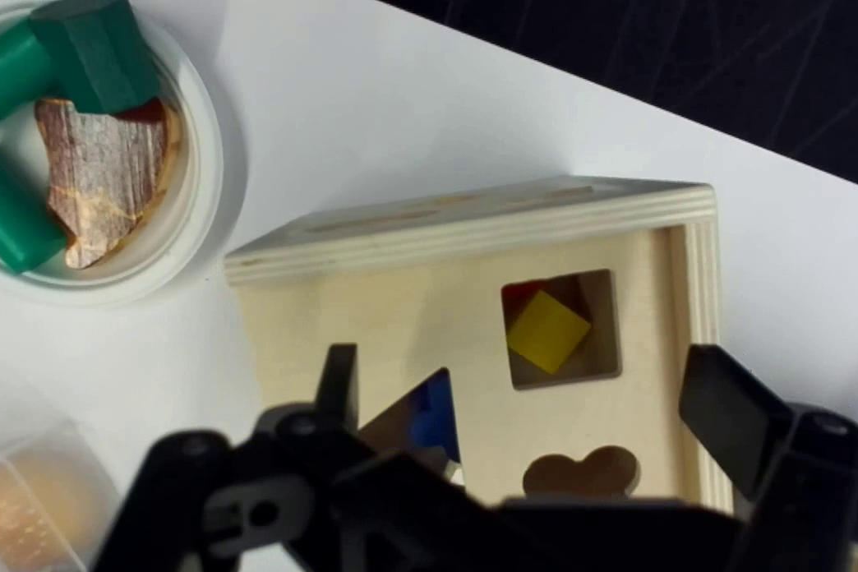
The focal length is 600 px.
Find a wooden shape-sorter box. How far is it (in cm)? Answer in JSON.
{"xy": [380, 278], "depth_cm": 17.7}
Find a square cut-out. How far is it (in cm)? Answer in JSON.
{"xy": [560, 309], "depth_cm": 28.9}
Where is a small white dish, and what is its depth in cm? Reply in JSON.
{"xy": [147, 264], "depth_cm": 30.1}
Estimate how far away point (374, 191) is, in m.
0.31
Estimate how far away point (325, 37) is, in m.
0.29
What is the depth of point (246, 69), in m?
0.29
